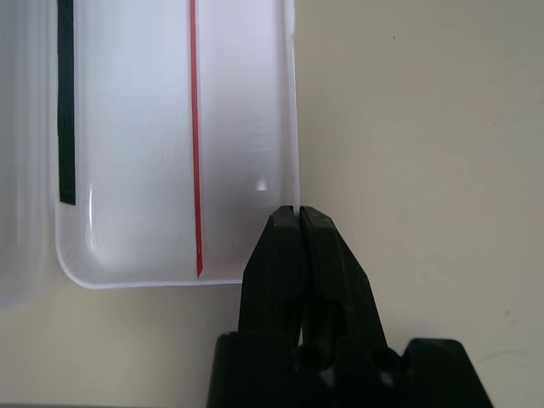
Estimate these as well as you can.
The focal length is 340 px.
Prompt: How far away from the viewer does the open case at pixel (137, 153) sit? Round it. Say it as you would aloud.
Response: thirteen centimetres

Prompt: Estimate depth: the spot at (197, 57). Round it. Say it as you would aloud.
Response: thirteen centimetres

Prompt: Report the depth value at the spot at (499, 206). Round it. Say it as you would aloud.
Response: thirteen centimetres

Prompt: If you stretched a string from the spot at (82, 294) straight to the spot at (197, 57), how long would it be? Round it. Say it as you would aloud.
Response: ten centimetres

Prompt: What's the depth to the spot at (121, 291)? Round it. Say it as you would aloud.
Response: thirteen centimetres

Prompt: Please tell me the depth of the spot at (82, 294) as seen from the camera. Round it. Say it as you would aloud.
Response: thirteen centimetres

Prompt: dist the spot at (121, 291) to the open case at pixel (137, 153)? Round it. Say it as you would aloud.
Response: five centimetres

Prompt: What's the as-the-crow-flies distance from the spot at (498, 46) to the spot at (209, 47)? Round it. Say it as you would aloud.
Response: twelve centimetres

